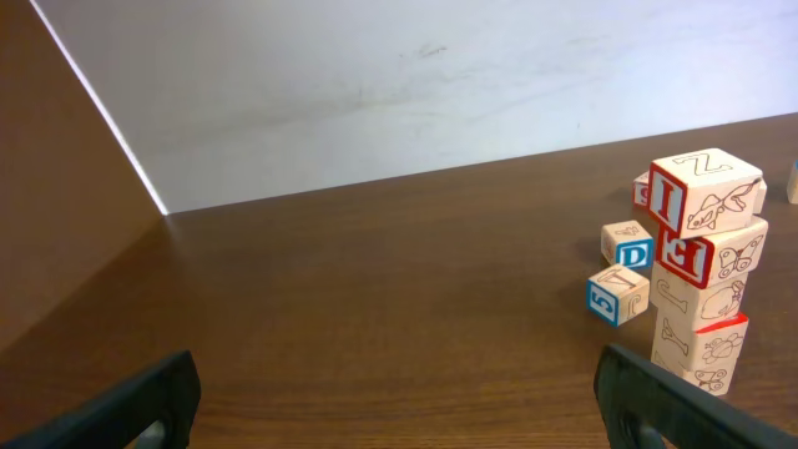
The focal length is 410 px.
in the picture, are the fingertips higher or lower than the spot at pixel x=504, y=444 Higher.
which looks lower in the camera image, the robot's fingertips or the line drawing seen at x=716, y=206 The robot's fingertips.
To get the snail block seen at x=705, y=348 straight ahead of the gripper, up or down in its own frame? Down.
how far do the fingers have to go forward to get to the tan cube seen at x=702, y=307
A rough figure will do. About 9 centimetres.
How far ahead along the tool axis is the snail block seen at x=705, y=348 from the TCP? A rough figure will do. About 10 centimetres.
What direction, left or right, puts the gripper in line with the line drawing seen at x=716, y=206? Right.
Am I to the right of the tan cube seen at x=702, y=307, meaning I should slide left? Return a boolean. False
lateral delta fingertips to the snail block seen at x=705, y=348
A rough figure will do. Right 17 centimetres.
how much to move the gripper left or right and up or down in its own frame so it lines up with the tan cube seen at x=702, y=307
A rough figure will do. Right 15 centimetres; down 5 centimetres.
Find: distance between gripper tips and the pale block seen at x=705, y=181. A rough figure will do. About 16 centimetres.
